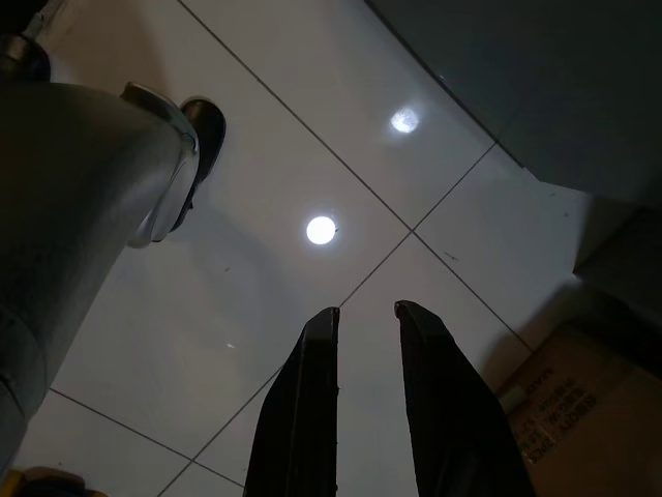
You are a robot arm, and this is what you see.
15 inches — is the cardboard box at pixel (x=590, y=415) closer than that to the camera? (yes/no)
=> no
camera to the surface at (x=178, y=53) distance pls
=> approx. 21.5 inches
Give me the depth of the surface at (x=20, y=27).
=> approx. 20.0 inches
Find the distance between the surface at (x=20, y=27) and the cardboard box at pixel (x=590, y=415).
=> approx. 36.5 inches
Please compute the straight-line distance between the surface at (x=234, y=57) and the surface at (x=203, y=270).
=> approx. 12.0 inches
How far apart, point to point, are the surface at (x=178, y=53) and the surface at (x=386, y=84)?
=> approx. 11.2 inches
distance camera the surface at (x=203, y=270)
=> approx. 24.8 inches
